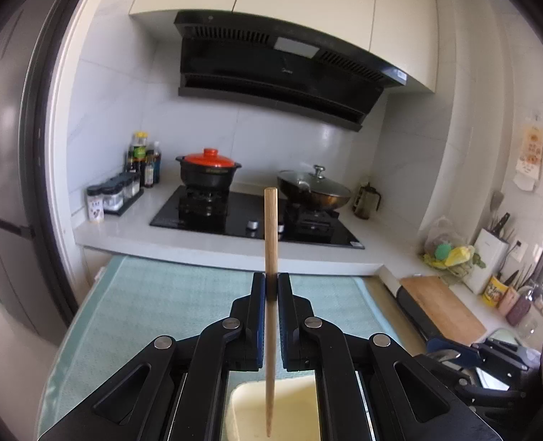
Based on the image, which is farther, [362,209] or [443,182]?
[362,209]

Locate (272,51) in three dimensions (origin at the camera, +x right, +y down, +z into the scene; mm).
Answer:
(4, -663, 681)

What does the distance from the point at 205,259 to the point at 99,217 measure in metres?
0.381

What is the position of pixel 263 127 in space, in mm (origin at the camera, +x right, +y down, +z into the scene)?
(-38, -452, 1010)

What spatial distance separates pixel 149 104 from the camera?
2.795ft

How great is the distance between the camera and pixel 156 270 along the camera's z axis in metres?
0.524

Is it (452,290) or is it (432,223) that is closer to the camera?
(452,290)

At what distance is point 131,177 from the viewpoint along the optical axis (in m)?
0.712

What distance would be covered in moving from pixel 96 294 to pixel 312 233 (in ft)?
2.377

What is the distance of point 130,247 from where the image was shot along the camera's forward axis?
0.528 metres

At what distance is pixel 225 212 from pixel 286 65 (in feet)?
2.113

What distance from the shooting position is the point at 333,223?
2.861ft

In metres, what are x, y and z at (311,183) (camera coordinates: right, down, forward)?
(0.146, -0.134, 0.787)

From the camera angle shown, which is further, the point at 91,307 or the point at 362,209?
the point at 362,209

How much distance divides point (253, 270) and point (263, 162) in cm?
63.7

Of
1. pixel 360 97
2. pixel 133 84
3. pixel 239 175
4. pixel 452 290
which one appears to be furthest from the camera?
pixel 239 175

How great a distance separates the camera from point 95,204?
1.697ft

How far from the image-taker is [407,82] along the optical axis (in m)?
0.704

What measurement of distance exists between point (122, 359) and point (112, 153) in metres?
0.741

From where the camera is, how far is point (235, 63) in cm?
71.3

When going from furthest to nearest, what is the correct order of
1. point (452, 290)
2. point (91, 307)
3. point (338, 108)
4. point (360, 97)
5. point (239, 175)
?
1. point (239, 175)
2. point (338, 108)
3. point (360, 97)
4. point (452, 290)
5. point (91, 307)

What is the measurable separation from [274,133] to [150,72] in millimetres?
714

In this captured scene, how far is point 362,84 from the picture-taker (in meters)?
0.786
